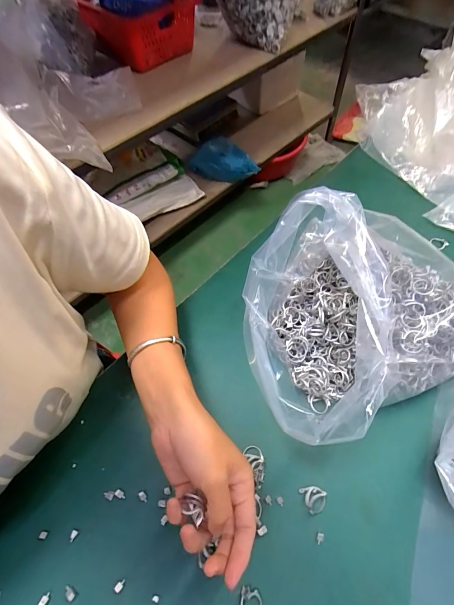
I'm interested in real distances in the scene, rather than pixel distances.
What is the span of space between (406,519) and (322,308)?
0.223 metres

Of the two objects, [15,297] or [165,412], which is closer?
[15,297]

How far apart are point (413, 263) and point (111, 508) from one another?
0.412 metres

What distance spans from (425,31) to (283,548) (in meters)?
2.496

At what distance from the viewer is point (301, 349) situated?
1.182ft

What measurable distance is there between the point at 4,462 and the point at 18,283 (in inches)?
5.01

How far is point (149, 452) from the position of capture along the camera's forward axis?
0.334 meters

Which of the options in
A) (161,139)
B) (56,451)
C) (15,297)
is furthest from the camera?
(161,139)

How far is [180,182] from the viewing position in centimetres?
128.2

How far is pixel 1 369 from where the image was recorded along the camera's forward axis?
20.2 cm

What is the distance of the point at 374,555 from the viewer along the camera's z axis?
29.2 cm

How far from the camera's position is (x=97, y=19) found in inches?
39.55

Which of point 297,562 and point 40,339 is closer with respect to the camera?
point 40,339

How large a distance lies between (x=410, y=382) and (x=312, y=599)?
0.218m

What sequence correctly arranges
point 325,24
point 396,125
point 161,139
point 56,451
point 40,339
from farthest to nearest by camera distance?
point 161,139
point 325,24
point 396,125
point 56,451
point 40,339

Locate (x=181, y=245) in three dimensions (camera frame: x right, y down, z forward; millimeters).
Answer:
(-208, -263, 1448)

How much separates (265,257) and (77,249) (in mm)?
190

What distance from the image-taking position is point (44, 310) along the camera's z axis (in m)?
0.227

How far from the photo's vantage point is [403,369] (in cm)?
32.7

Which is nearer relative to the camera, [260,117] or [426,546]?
[426,546]

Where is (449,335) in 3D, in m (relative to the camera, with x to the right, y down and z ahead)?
(0.248, 0.037, 0.348)

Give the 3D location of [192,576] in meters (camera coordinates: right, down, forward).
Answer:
(-0.032, 0.250, 0.285)

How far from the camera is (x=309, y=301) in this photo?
1.280 ft
